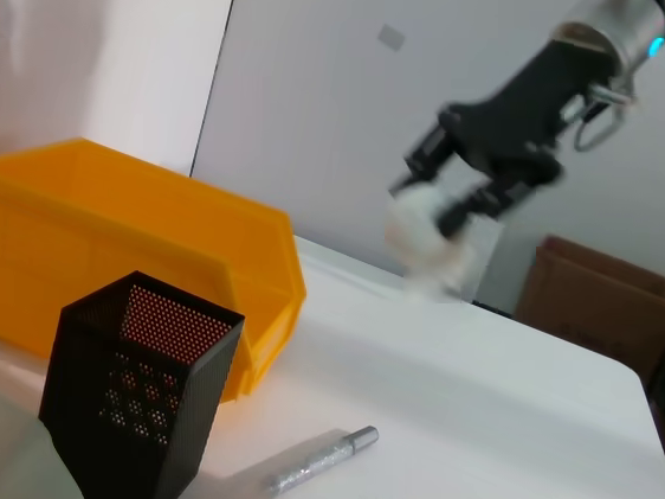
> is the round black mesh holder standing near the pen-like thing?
the black mesh holder is near it, but it has flat sides rather than being round.
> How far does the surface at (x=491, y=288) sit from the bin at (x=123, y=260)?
It comes to 233.6 cm.
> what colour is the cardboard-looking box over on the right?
brown
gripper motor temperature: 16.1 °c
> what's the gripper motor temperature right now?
the gripper motor is at 16.1 °c.
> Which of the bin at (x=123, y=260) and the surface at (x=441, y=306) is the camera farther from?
Farther: the surface at (x=441, y=306)
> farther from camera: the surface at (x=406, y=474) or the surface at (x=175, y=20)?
It would be the surface at (x=175, y=20).
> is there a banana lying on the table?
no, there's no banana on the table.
